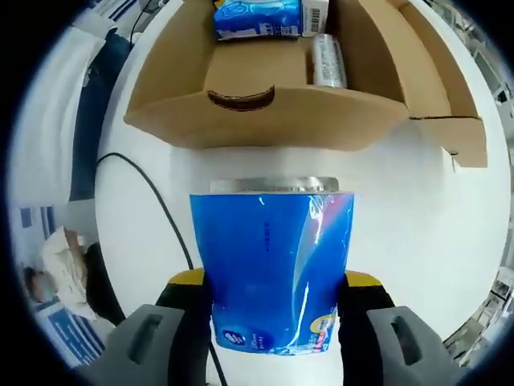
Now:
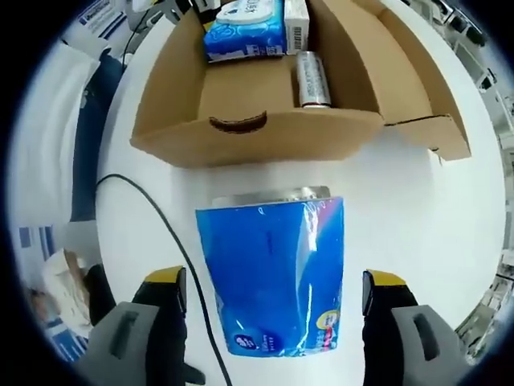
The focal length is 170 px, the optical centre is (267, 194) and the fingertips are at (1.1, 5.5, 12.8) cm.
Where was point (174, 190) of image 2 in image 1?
[173, 171]
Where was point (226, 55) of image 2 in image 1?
[236, 33]
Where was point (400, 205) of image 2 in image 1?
[410, 206]
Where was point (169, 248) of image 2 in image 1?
[165, 231]
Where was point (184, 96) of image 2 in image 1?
[188, 72]
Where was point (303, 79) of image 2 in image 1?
[318, 61]
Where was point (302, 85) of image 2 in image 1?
[317, 67]
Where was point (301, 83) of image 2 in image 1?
[316, 65]
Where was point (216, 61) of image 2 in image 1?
[226, 39]
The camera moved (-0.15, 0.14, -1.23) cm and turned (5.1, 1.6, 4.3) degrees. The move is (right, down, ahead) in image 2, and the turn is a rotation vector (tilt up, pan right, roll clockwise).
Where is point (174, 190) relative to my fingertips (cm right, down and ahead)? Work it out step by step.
Same point in image 1: (173, 171)
Lens distortion: too large to triangulate
Depth ≈ 17.1 cm
Right of the camera ≈ -10.5 cm
Down from the camera ≈ -0.5 cm
From the fingertips = (right, down, depth) − fingertips = (-10.5, -0.5, 17.1) − (1.1, 5.5, 12.8) = (-11.6, -6.0, 4.3) cm
Between the fingers? no
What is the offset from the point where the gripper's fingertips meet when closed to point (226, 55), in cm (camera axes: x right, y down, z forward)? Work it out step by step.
Same point in image 1: (236, 33)
Lens distortion: too large to triangulate
Depth ≈ 15.4 cm
Right of the camera ≈ -5.2 cm
Down from the camera ≈ -17.4 cm
From the fingertips = (right, down, depth) − fingertips = (-5.2, -17.4, 15.4) − (1.1, 5.5, 12.8) = (-6.3, -22.9, 2.6) cm
Between the fingers? no
